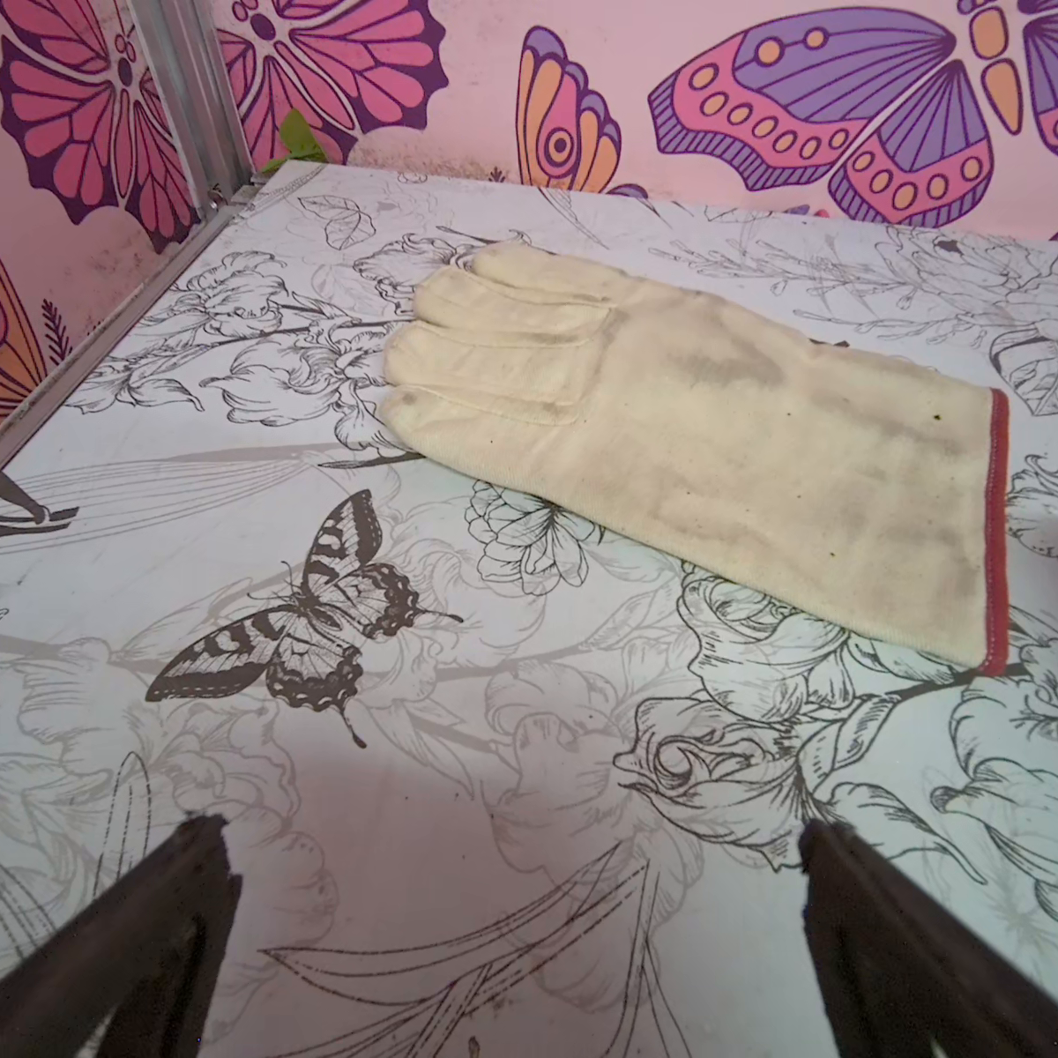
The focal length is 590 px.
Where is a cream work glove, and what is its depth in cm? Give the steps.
Location: (711, 439)
Opposite edges: (395, 333), (1004, 538)
Span in the image = sqrt((1004 - 395)**2 + (538 - 333)**2) = 643 px
Physical span ~ 24.0 cm
Depth = focal length * physical span / span in the image = 590 * 24.0 / 643 = 22.0 cm
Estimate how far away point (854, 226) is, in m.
0.354
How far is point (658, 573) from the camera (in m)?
0.201
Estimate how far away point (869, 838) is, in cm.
15.3
